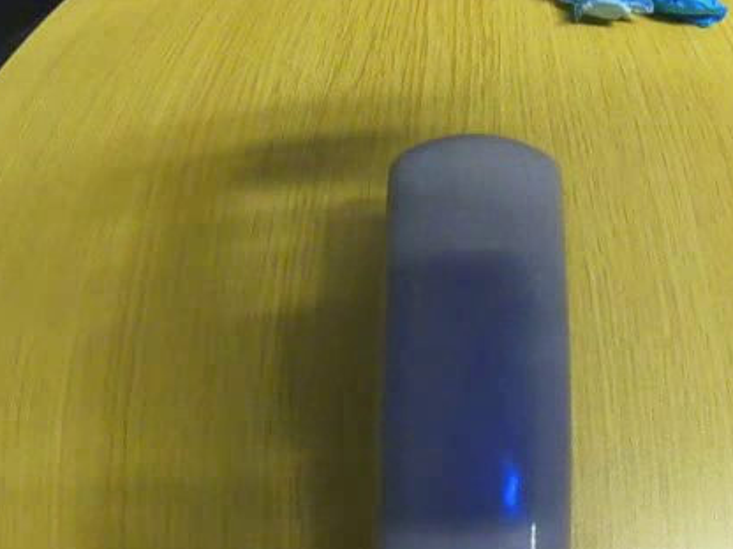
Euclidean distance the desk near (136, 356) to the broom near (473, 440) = 12.2 centimetres.
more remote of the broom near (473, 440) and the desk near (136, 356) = The desk.
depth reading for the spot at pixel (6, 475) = 15.9 centimetres.
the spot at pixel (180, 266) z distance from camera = 18.0 centimetres.
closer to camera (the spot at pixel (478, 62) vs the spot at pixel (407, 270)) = The spot at pixel (407, 270).
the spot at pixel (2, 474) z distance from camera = 16.0 centimetres.
